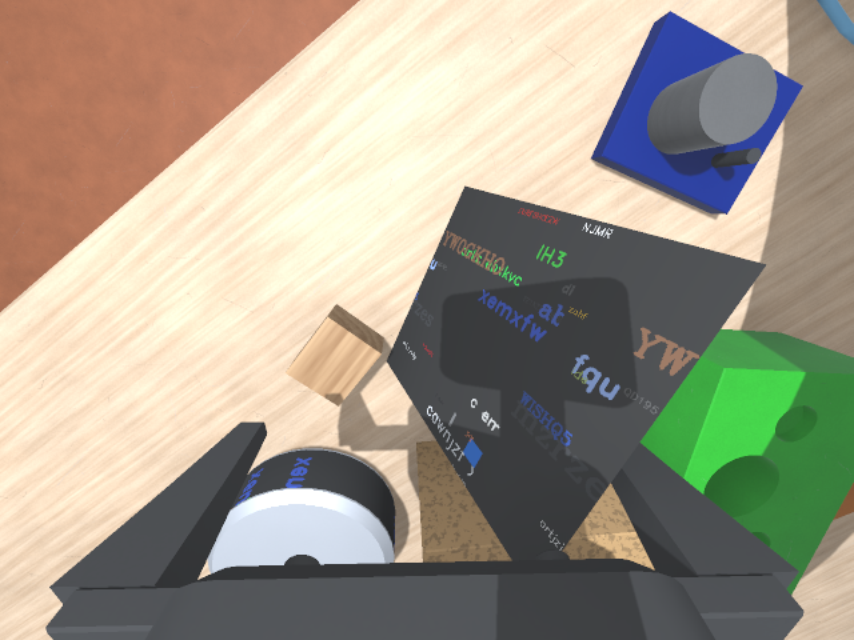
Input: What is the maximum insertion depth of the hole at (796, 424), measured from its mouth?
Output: 0.5 centimeters.
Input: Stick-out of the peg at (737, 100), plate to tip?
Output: 2.5 centimeters.
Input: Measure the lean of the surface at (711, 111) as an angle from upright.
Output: 90°.
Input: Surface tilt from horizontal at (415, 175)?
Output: 0°.
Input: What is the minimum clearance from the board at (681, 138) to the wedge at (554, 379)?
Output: 3.1 centimeters.
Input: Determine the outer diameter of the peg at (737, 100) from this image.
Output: 2.5 centimeters.
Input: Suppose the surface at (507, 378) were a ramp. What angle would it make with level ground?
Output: 67°.
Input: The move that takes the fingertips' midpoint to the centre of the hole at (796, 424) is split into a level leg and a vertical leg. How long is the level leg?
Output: 14.6 centimeters.
